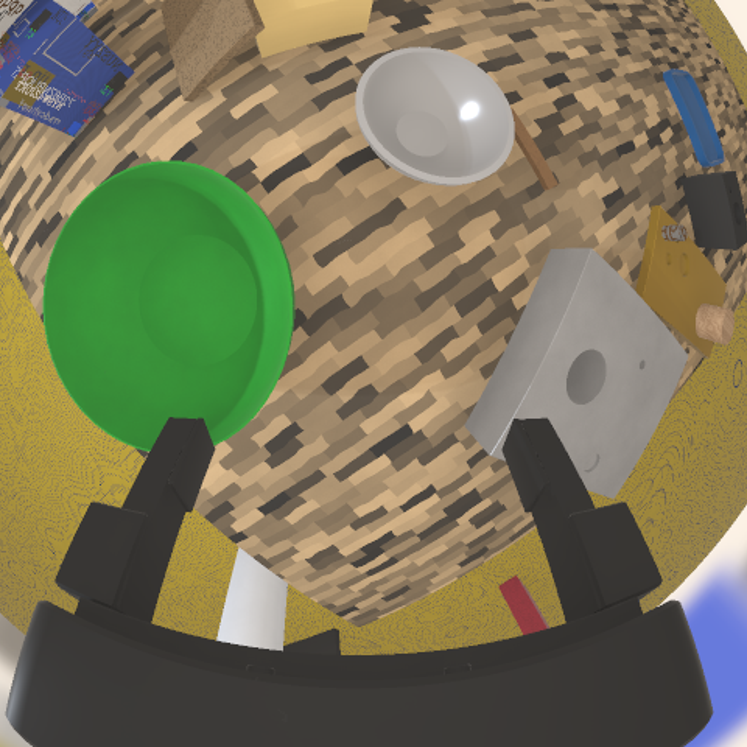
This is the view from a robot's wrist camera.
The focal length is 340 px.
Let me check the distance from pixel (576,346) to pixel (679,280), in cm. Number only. 17.8
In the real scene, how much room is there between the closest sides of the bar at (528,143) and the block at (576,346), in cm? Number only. 4.2
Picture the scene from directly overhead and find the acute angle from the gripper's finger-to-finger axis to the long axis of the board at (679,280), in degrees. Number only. 17
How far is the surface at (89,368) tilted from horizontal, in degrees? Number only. 79
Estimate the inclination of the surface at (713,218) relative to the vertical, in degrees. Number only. 0
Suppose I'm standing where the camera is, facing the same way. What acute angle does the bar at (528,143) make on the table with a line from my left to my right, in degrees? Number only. 57
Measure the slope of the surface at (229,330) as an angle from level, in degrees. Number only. 0
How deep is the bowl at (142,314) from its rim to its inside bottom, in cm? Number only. 6.2
